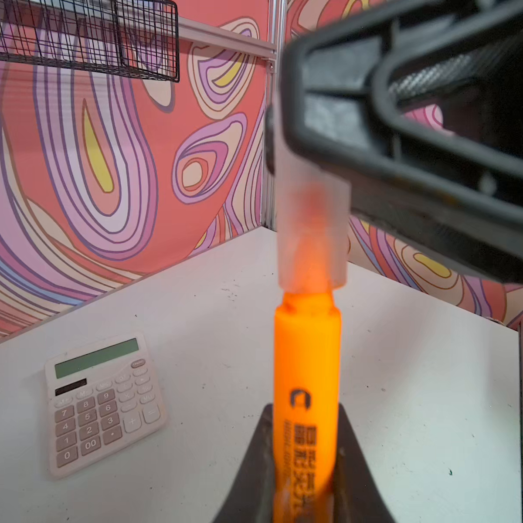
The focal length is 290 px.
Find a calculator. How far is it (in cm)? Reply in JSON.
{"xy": [106, 409], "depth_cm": 36.4}
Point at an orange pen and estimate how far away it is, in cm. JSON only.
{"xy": [318, 324], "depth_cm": 6.1}
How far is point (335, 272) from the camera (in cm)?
6.3
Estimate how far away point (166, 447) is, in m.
0.353
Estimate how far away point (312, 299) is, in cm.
6.2
